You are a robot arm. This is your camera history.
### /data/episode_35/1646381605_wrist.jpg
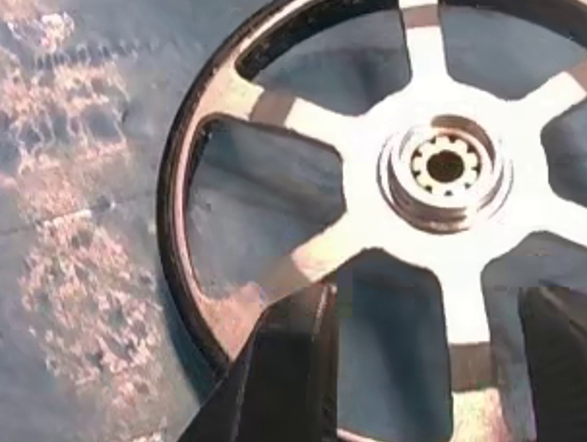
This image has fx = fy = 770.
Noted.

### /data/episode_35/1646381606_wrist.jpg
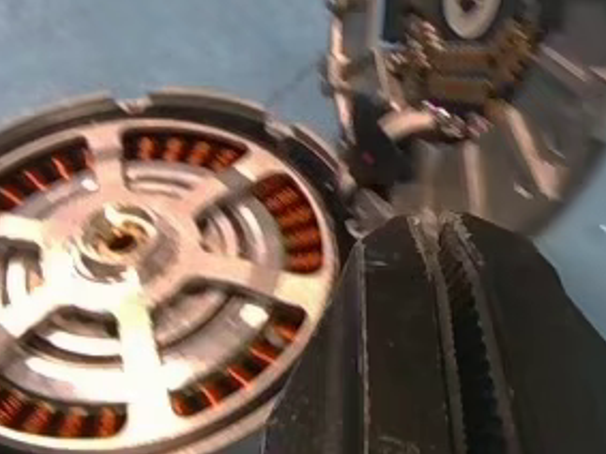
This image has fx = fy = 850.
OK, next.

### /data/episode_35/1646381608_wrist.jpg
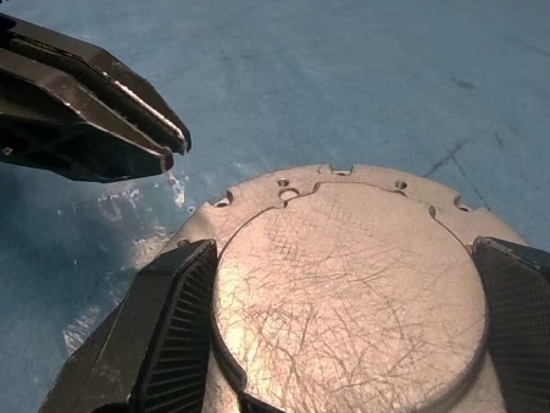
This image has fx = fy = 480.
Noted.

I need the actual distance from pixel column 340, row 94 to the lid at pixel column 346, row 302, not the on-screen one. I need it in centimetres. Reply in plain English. ~15.1 centimetres
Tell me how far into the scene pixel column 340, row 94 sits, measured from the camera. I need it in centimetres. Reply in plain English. Around 22.5 centimetres.
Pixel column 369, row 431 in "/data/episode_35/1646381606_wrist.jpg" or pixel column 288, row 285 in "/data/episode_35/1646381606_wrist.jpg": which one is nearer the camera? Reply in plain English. That's pixel column 369, row 431 in "/data/episode_35/1646381606_wrist.jpg".
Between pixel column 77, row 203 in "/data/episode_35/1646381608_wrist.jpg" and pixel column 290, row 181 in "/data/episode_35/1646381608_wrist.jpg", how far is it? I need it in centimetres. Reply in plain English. Around 9.0 centimetres.
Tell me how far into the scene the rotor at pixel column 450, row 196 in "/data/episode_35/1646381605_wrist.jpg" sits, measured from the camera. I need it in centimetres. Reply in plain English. Approximately 10.5 centimetres.
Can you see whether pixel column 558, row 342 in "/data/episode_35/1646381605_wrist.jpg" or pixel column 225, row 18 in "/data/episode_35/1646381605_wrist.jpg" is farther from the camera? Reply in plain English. That would be pixel column 225, row 18 in "/data/episode_35/1646381605_wrist.jpg".
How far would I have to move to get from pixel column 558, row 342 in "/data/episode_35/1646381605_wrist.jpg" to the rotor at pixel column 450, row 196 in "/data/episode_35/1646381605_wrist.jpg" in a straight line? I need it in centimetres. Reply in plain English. The distance is about 2.9 centimetres.
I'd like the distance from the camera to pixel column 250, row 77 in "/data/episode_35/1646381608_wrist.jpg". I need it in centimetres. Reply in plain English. Its depth is about 23.4 centimetres.
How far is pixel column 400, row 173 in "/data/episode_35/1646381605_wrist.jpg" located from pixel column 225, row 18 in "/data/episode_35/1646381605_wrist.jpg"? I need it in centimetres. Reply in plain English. My estimate is 5.9 centimetres.
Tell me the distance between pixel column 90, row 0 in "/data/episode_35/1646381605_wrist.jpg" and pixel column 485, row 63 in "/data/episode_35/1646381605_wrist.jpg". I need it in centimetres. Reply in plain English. The distance is about 7.7 centimetres.
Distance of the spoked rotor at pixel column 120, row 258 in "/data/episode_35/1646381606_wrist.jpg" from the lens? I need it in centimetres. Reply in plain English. The spoked rotor at pixel column 120, row 258 in "/data/episode_35/1646381606_wrist.jpg" sits about 16.6 centimetres away.
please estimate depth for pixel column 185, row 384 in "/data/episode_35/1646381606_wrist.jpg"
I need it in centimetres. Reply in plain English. Around 15.0 centimetres.
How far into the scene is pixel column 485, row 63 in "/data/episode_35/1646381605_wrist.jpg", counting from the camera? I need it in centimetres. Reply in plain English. That's 15.2 centimetres.
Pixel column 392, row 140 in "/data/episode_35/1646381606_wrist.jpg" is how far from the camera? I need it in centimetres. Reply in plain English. Looks like 16.3 centimetres.
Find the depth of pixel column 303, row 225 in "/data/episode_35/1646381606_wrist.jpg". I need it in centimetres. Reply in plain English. It's roughly 17.5 centimetres from the lens.
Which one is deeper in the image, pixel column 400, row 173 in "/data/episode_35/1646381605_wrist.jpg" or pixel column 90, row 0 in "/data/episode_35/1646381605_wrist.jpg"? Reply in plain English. The more distant is pixel column 90, row 0 in "/data/episode_35/1646381605_wrist.jpg".
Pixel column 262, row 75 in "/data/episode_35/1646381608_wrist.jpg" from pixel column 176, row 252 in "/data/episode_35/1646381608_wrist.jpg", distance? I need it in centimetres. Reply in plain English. Best guess: 15.6 centimetres.
